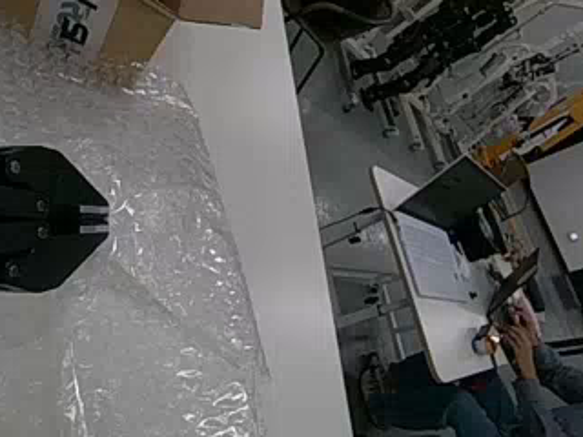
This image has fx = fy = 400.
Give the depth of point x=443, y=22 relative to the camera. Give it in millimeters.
2859 millimeters.
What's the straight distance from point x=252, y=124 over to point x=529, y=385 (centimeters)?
133.8 centimeters.
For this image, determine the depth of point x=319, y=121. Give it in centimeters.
273.2 centimeters.
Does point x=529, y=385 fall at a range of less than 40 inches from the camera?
No.
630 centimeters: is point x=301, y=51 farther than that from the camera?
No.
